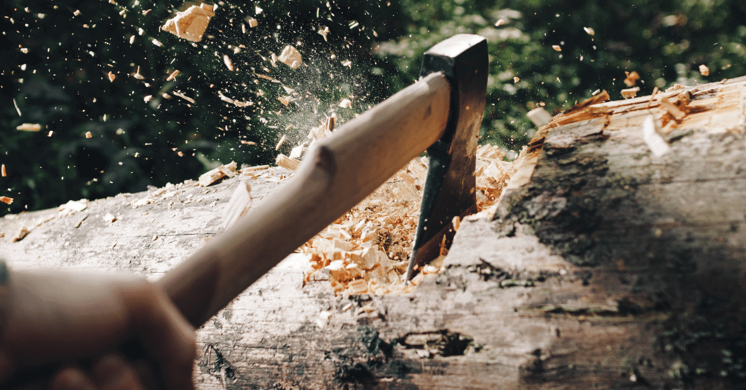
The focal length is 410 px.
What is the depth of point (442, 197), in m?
0.309
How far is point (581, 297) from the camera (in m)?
0.220
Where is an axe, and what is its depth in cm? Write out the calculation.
Location: (355, 177)
Opposite edges: (176, 305), (485, 90)
Apparent span = √((485 - 176)² + (305 - 90)²) = 376 px
Actual span ≈ 23.5 cm
Depth = focal length × actual span / apparent span = 410 × 23.5 / 376 = 25.6 cm
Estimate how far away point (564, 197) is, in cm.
24.9
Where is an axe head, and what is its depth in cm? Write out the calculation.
Location: (452, 145)
Opposite edges: (410, 277), (469, 36)
Apparent span = √((469 - 410)² + (277 - 36)²) = 248 px
Actual span ≈ 18.8 cm
Depth = focal length × actual span / apparent span = 410 × 18.8 / 248 = 31.1 cm
